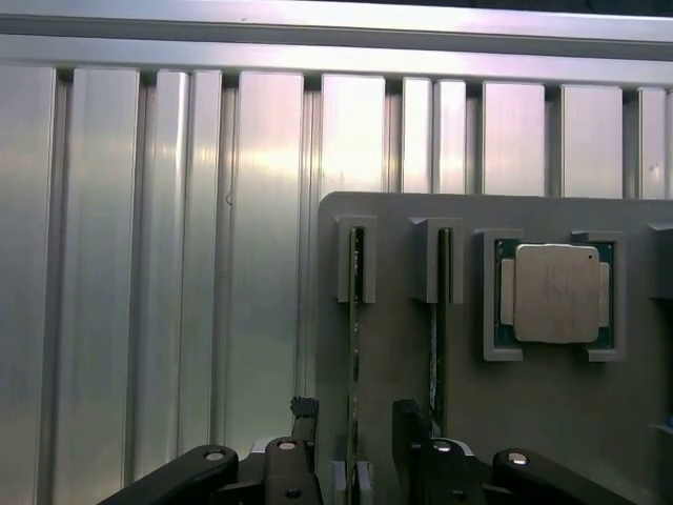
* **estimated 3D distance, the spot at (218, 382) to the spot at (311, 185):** 10 cm
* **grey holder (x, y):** (525, 420)
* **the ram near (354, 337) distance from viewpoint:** 17 cm
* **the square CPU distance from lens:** 18 cm
